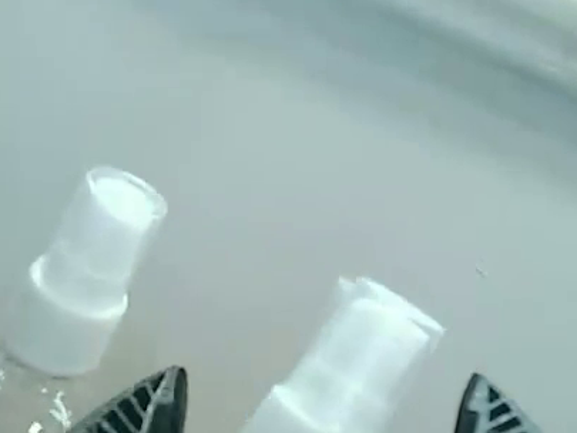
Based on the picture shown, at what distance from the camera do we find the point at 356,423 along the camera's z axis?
0.140 meters

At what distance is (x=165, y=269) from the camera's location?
0.285 meters

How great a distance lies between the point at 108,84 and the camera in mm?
276

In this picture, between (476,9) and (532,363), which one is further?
(532,363)

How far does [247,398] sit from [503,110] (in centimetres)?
16.9

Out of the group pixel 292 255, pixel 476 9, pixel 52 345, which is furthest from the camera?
pixel 292 255

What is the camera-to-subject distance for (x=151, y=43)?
0.276m

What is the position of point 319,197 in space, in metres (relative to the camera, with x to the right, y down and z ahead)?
(0.014, -0.008, 0.288)

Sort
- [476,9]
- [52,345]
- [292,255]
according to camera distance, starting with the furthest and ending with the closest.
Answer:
1. [292,255]
2. [476,9]
3. [52,345]

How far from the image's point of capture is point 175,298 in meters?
0.286

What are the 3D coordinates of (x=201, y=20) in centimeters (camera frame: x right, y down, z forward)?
(-3.7, -8.3, 27.7)

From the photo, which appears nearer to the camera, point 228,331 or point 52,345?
point 52,345

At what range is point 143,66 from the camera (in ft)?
0.907

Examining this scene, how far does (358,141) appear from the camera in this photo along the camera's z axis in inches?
11.27

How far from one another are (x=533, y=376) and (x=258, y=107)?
17.6 cm

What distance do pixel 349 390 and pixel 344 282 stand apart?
0.496ft

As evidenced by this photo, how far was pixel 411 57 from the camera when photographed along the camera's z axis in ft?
0.918

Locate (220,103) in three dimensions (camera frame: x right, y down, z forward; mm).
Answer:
(-30, -49, 281)

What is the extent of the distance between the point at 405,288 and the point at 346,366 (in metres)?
0.157

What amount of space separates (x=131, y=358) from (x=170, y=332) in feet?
0.070

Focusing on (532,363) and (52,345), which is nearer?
(52,345)

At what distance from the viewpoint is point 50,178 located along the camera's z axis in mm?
277

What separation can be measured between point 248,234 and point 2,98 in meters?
0.121
